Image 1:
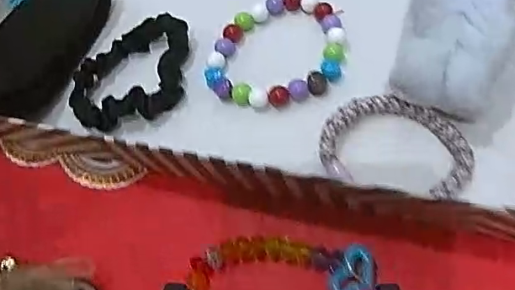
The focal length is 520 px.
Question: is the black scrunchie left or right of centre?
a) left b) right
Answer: a) left

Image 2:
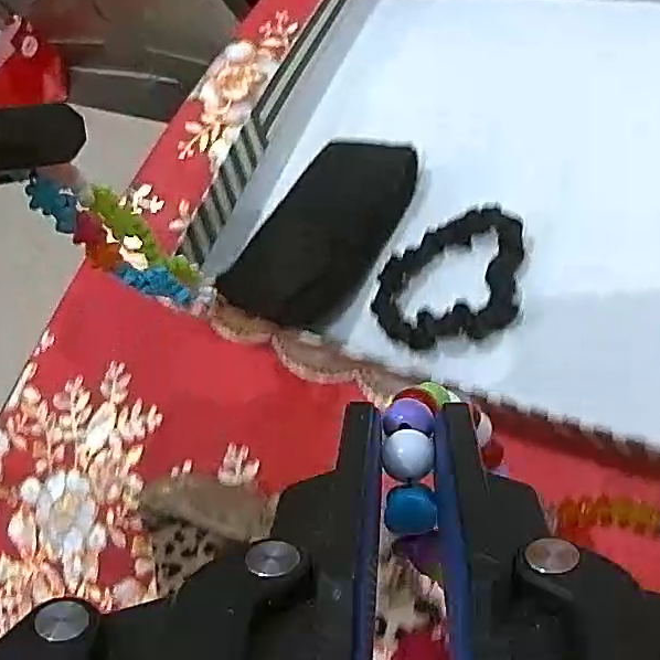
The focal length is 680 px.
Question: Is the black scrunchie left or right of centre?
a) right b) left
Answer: a) right

